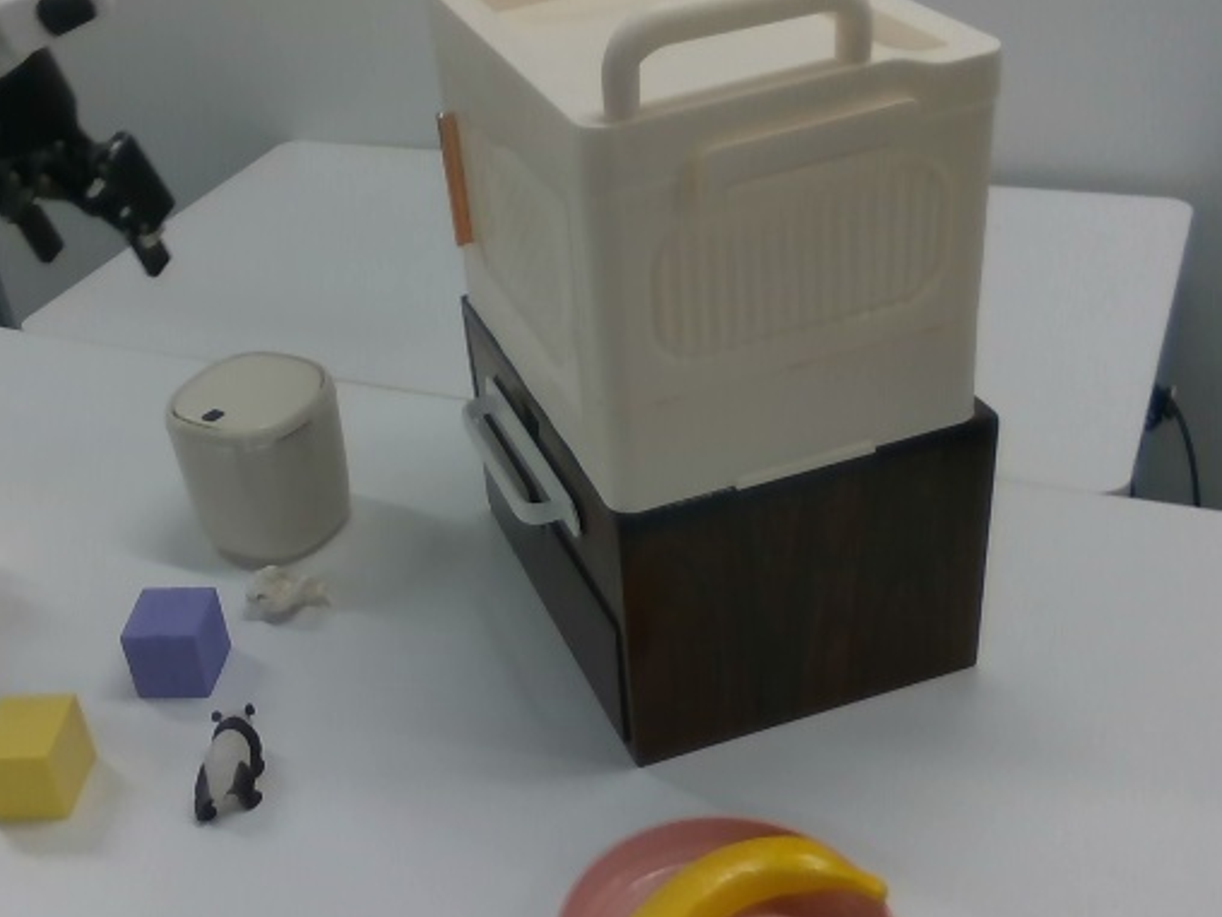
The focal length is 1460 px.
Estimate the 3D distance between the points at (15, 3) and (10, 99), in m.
0.058
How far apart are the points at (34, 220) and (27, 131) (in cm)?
12.5
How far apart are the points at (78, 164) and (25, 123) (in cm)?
4.3
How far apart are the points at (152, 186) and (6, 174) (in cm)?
9.4
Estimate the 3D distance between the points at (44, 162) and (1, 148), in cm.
3.9
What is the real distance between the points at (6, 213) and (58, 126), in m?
0.112
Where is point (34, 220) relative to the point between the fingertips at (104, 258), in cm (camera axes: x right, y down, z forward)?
-4.6, -2.5, -0.4
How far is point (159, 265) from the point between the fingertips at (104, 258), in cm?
5.6
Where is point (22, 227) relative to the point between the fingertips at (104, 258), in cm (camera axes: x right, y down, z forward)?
-5.2, -1.9, -1.1
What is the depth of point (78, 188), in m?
0.912
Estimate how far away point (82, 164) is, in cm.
89.7
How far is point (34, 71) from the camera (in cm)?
85.4
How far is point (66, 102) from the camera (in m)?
0.883
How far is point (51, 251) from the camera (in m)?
1.003
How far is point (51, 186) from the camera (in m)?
0.909
